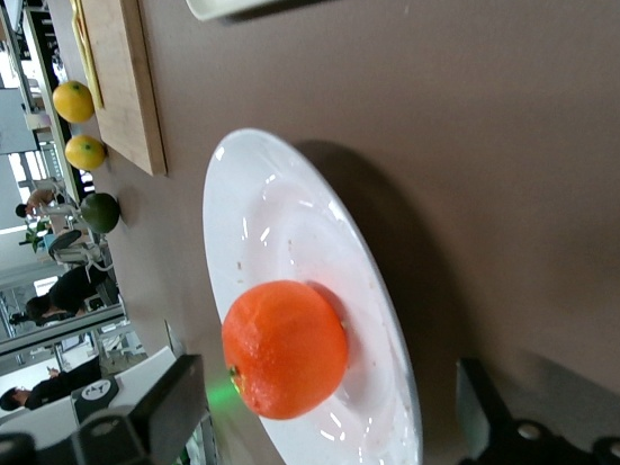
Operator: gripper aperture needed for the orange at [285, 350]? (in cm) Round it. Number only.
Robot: 6
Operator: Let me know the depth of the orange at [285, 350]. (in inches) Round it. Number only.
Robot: 8
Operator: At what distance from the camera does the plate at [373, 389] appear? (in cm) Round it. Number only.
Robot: 22
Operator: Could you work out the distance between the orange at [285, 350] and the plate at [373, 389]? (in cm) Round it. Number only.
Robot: 5
